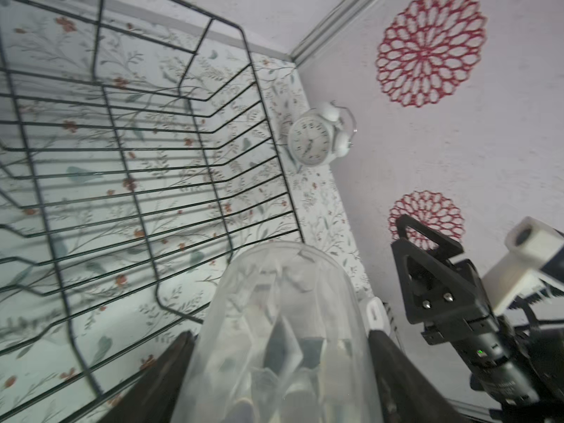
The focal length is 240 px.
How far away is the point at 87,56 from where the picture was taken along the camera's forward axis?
300 mm

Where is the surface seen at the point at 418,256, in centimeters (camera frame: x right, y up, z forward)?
(13.5, -4.1, 23.3)

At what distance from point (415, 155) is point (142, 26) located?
602mm

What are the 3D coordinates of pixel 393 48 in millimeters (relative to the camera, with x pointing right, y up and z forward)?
(264, 361, 554)

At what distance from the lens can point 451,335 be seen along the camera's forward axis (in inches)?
9.13

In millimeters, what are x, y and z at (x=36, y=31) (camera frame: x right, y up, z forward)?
(-281, 193, 270)

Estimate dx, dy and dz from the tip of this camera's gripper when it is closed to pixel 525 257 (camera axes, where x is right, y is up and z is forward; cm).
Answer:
(22.0, 1.1, 11.8)

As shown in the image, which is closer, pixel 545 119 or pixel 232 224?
pixel 232 224

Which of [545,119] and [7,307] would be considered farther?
[545,119]

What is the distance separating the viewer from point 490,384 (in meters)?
0.25

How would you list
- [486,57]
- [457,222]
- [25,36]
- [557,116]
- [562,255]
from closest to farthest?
[562,255], [25,36], [557,116], [486,57], [457,222]

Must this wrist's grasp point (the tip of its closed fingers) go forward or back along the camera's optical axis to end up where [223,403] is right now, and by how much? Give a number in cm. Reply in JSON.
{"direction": "back", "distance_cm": 3.0}

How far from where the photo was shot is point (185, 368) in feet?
0.28

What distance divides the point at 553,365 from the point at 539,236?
0.378 ft

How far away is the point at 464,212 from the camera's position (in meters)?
0.55

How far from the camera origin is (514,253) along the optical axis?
8.81 inches

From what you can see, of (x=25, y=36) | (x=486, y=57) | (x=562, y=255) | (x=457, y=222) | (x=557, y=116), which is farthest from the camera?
(x=457, y=222)

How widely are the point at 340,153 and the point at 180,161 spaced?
0.980 ft

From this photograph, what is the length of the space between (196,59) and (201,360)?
0.47 metres

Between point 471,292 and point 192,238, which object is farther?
point 192,238

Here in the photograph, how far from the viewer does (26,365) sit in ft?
0.70

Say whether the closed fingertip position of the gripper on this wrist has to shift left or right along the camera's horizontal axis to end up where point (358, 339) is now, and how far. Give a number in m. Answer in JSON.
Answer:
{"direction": "right", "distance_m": 0.026}

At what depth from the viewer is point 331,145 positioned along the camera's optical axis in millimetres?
475

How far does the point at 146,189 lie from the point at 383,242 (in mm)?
616

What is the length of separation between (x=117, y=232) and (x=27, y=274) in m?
0.08

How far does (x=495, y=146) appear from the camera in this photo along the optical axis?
1.594 feet

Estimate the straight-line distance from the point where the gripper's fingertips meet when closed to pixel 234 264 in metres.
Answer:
0.04
